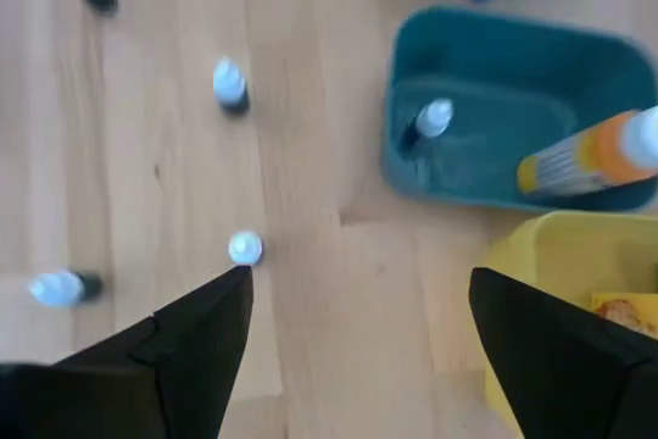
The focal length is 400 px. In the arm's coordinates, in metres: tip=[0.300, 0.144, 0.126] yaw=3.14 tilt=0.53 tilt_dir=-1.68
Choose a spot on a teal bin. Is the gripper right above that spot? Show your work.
Teal bin: pixel (534, 78)
Going straight down, the gripper lands at: (331, 286)
Error right in the picture ≈ 0.134 m
Error up in the picture ≈ 0.136 m
Picture right, in the arm's axes = (cos(yaw), sin(yaw)) = (cos(3.14), sin(3.14)) = (-1.000, 0.002)
Picture up, in the arm's axes = (-sin(yaw), cos(yaw)) = (-0.002, -1.000)
Move = error right × picture right + error up × picture up = 0.134 × (-1.000, 0.002) + 0.136 × (-0.002, -1.000) = (-0.134, -0.136) m
Goal = tip + move = (0.300, 0.144) + (-0.134, -0.136) = (0.166, 0.008) m
Distance to move = √((-0.134)² + (-0.136)²) = 0.191 m
Lined up (within 0.02 m)? 0.191 ≥ 0.02, so no
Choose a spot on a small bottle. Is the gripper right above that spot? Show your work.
Small bottle: pixel (624, 150)
Going straight down, the gripper lands at: (331, 286)
Error right in the picture ≈ 0.131 m
Error up in the picture ≈ 0.062 m
Picture right, in the arm's axes = (cos(yaw), sin(yaw)) = (cos(3.14), sin(3.14)) = (-1.000, 0.002)
Picture up, in the arm's axes = (-sin(yaw), cos(yaw)) = (-0.002, -1.000)
Move = error right × picture right + error up × picture up = 0.131 × (-1.000, 0.002) + 0.062 × (-0.002, -1.000) = (-0.131, -0.062) m
Goal = tip + move = (0.300, 0.144) + (-0.131, -0.062) = (0.169, 0.082) m
Distance to move = √((-0.131)² + (-0.062)²) = 0.145 m
Lined up (within 0.02 m)? 0.145 ≥ 0.02, so no
